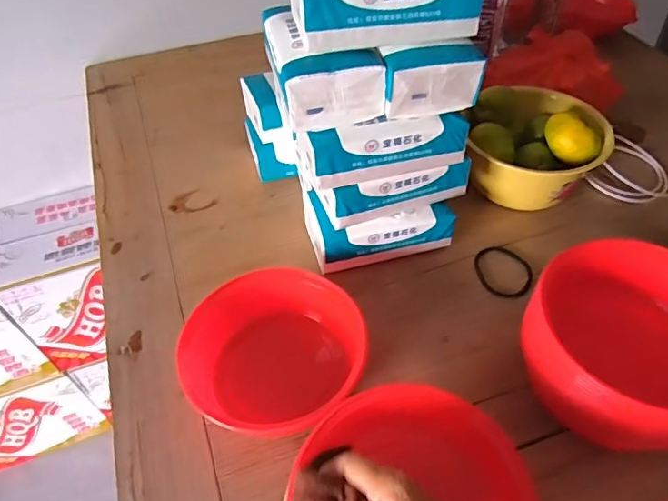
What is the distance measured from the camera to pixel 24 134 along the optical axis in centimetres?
116.3

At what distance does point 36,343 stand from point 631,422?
3.584 ft

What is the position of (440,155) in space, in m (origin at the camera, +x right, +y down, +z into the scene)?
(0.107, -0.096, 0.510)

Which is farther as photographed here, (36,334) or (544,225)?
(36,334)

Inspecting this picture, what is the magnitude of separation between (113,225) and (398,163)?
15.10 inches

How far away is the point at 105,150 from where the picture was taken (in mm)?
773

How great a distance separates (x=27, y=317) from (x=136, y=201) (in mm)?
518

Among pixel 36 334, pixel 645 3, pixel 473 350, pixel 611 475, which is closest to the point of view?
pixel 611 475

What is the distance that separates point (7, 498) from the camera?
4.201ft

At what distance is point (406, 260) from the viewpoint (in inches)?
23.52

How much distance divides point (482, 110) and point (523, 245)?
0.18m

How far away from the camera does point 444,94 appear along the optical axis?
1.552 ft

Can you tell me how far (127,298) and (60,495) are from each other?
97.6 cm

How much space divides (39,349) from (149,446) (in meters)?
0.77

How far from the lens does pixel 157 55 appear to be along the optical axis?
938 millimetres

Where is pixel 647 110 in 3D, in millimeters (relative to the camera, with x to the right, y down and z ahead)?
(490, -219, 784)

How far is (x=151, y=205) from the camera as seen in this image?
679mm

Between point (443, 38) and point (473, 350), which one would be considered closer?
point (443, 38)

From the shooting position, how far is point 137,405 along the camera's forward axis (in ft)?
1.61

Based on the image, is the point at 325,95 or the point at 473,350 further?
the point at 473,350

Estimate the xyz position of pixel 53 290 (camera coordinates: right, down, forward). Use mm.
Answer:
(-541, 77, 1004)

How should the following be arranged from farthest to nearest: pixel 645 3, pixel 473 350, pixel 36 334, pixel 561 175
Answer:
pixel 645 3 > pixel 36 334 > pixel 561 175 > pixel 473 350

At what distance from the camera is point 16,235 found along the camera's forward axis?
3.380 feet
